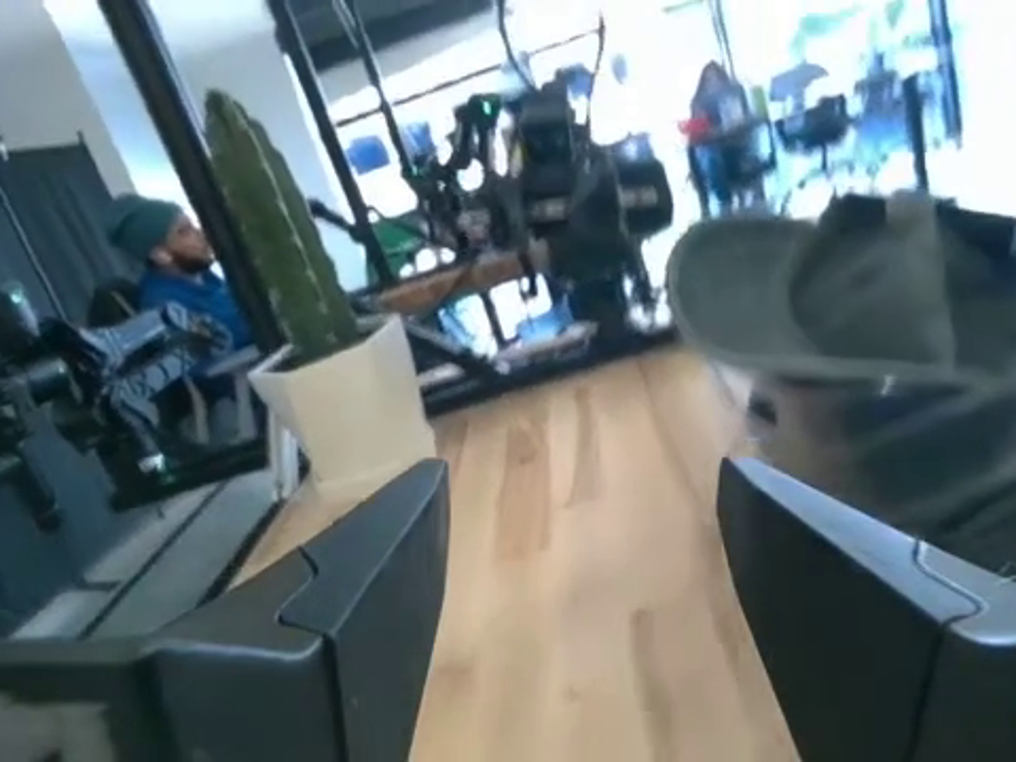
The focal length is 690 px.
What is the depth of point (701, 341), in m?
0.365
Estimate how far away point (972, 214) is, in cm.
43.1
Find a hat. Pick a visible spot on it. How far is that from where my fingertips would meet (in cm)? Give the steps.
Where the fingertips would meet: pixel (600, 500), depth: about 10.9 cm
Hat: pixel (142, 219), depth: about 208.9 cm
Ahead = object depth - fingertip depth = 208.9 - 10.9 = 198.0 cm
Right of the fingertips: about -120.4 cm
Down from the fingertips: about -52.0 cm
Total distance = sqrt(ahead^2 + right^2 + down^2) = sqrt(198.0^2 + (-120.4)^2 + (-52.0)^2) = 237.5 cm
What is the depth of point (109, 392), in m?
0.800
